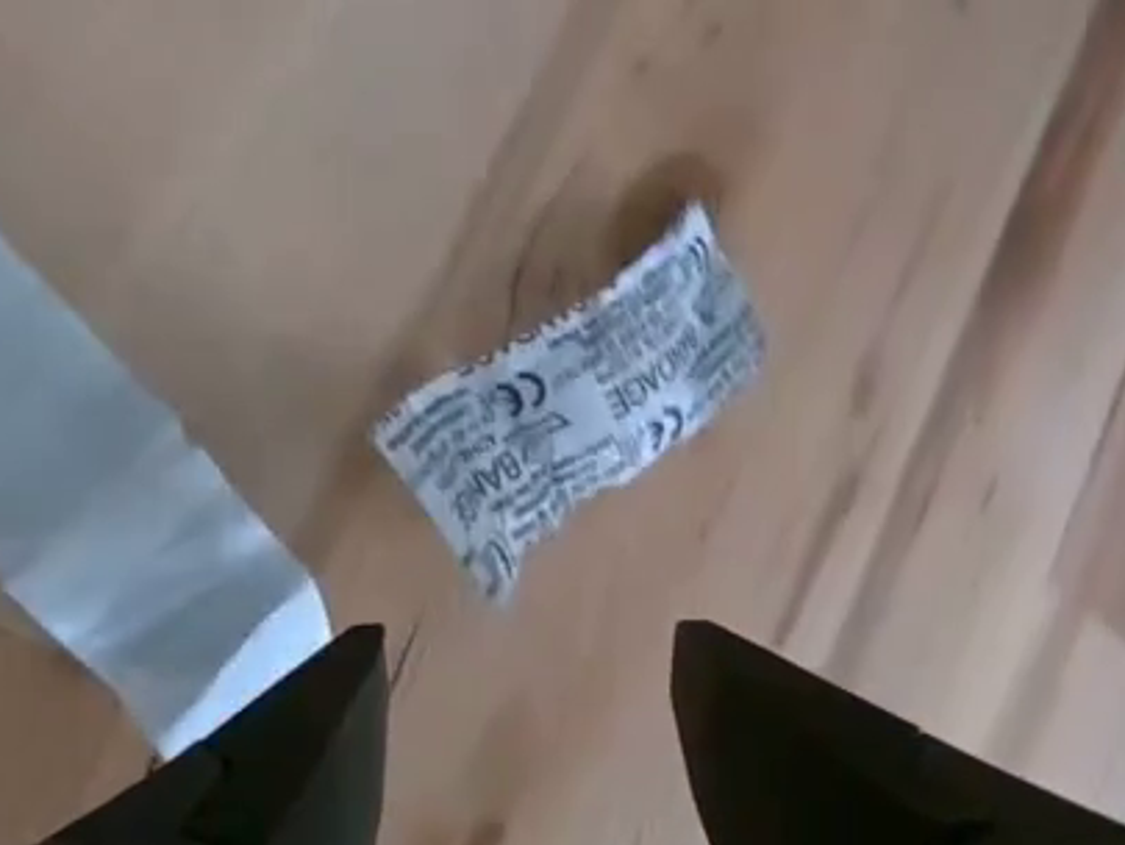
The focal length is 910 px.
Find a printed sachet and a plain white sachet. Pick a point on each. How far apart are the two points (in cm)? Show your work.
Printed sachet: pixel (579, 398), depth: about 13.3 cm
Plain white sachet: pixel (9, 487), depth: about 11.0 cm
Offset across the image: about 7.4 cm
Depth offset = 13.3 - 11.0 = 2.3 cm
Straight-line distance = sqrt(offset across the image^2 + depth offset^2) = sqrt(7.4^2 + 2.3^2) = 7.7 cm
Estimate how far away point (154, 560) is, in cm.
11.4
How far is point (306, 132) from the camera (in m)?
0.125
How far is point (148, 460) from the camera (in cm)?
11.6
